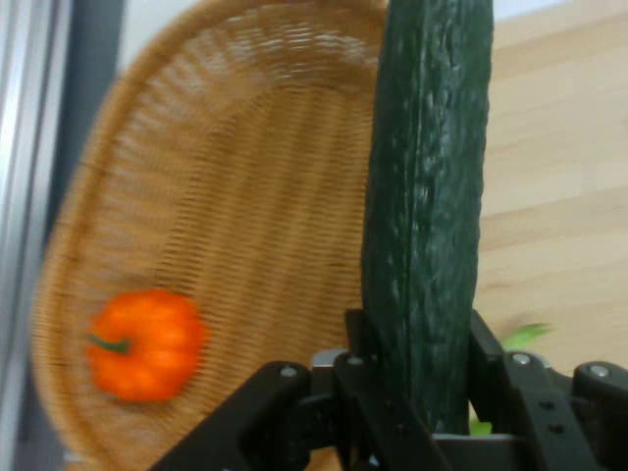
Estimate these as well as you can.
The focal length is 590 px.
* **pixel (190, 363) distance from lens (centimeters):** 40.5
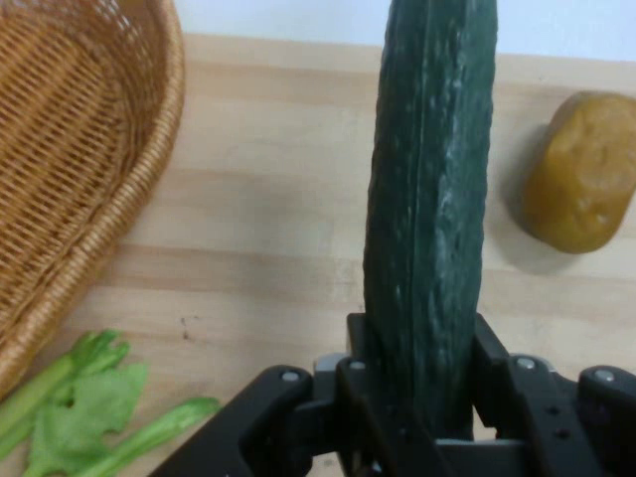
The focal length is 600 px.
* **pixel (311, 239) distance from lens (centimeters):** 32.9
